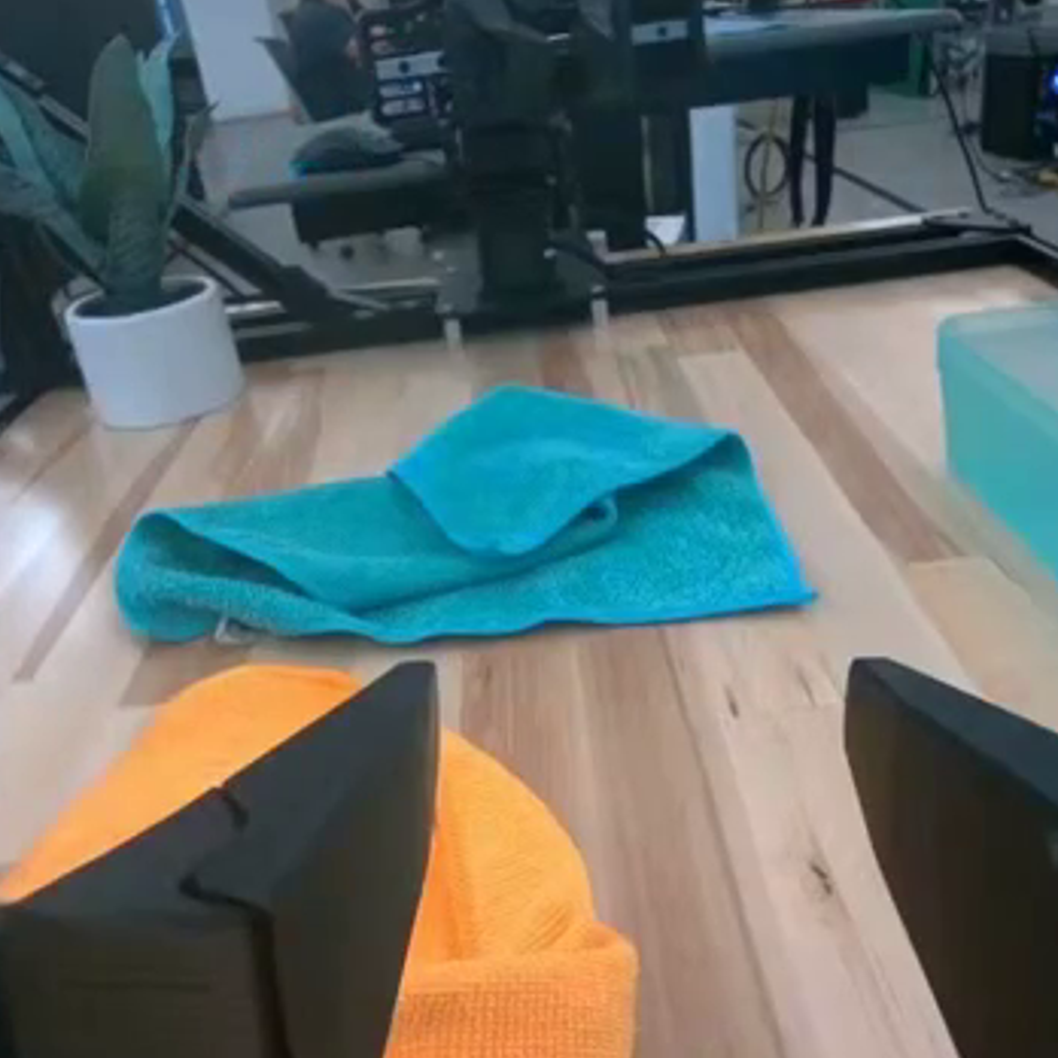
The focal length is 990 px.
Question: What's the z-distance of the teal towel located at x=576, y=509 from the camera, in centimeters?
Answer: 42.3 cm.

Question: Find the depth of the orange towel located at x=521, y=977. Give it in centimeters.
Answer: 21.3 cm.

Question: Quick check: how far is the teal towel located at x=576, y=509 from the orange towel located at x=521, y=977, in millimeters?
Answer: 235 mm.

